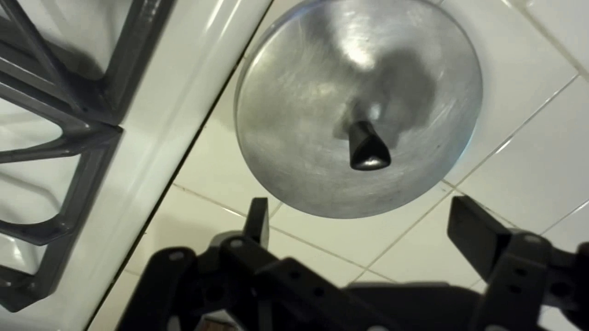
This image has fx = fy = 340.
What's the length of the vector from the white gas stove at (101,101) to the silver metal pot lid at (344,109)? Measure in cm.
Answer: 16.2 centimetres
